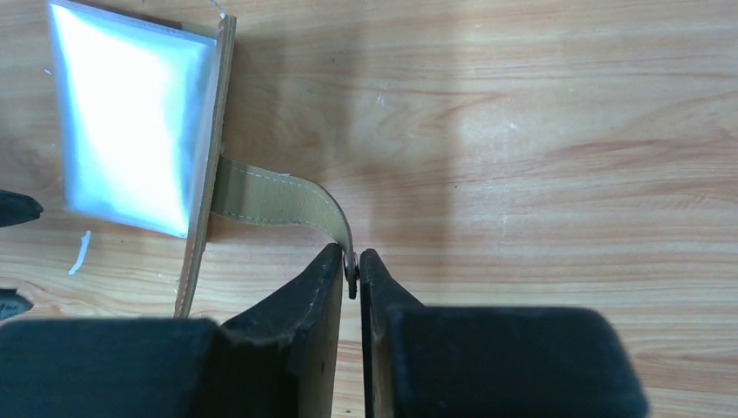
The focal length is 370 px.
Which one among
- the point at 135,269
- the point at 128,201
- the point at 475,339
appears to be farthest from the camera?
the point at 135,269

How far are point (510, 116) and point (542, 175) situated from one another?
2.8cm

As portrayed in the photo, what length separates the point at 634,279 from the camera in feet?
0.52

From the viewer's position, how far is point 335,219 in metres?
0.16

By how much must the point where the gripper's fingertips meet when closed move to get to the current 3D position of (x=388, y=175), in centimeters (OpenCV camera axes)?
(1.6, -3.2, 2.0)

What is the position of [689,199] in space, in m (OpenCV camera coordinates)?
(0.130, -0.003, 0.148)

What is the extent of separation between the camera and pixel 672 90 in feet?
0.46

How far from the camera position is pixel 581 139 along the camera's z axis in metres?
0.15

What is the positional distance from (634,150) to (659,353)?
9.1cm

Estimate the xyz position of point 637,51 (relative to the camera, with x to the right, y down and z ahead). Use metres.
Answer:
(0.103, -0.059, 0.140)

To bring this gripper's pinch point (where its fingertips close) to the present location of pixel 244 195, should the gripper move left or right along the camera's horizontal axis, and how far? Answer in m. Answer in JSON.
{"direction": "left", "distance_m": 0.053}

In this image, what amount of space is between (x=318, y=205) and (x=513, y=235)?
0.09m

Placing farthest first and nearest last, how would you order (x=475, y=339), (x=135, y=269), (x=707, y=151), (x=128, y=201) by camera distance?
(x=135, y=269) → (x=128, y=201) → (x=707, y=151) → (x=475, y=339)

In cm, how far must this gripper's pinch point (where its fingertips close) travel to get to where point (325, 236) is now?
3.4

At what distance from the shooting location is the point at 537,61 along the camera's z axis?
14.7 cm

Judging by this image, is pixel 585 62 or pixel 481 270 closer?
pixel 585 62

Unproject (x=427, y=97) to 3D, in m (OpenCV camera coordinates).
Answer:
(0.027, -0.046, 0.158)

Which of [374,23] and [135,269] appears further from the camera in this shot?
[135,269]

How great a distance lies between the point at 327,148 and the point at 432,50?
61 millimetres

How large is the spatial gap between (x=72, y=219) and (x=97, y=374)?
0.23m

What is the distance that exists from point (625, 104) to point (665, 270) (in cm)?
7.2

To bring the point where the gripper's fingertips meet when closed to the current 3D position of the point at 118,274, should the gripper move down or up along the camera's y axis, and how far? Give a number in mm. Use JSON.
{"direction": "down", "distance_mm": 21}

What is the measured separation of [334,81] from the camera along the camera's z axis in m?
0.16

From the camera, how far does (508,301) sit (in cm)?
17.1

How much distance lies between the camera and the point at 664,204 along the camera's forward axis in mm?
150

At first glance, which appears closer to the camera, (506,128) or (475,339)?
(475,339)

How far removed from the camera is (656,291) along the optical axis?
0.516ft
